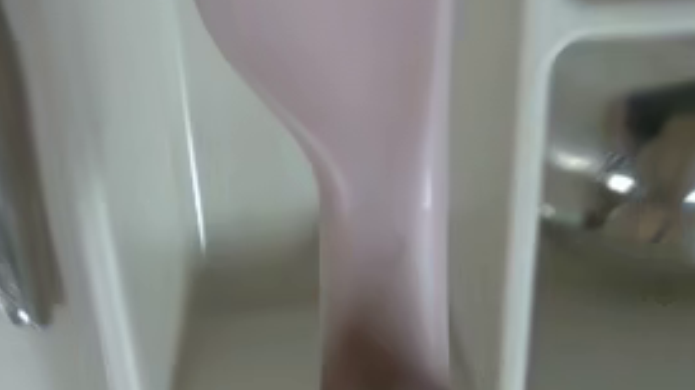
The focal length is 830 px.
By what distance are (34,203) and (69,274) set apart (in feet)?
0.07

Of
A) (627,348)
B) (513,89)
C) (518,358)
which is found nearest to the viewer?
(513,89)

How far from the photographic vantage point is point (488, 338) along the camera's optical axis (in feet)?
0.58

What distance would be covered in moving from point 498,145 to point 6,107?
11.0cm

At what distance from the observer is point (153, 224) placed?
204 millimetres

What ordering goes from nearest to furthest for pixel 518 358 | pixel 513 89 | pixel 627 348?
pixel 513 89 → pixel 518 358 → pixel 627 348

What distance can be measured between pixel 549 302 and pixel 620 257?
2.2 centimetres

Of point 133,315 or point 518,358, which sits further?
point 133,315

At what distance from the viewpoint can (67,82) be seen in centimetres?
18.7

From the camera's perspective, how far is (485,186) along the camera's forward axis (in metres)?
0.16

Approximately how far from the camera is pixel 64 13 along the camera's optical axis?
180 mm

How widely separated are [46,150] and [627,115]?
0.449 ft

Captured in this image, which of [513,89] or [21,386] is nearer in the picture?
[513,89]

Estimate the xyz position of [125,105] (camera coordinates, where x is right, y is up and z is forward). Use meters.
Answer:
(-0.050, 0.021, 0.191)

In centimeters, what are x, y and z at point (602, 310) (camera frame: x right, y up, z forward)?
(6.8, -3.1, 21.5)

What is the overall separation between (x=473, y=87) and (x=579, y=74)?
0.05 m

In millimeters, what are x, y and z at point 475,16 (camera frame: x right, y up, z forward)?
(24, 33, 149)

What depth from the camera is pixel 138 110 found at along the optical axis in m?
0.19

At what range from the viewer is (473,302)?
0.17 meters

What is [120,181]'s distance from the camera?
199 mm

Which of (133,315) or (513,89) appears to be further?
(133,315)

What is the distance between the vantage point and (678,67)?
7.36 inches
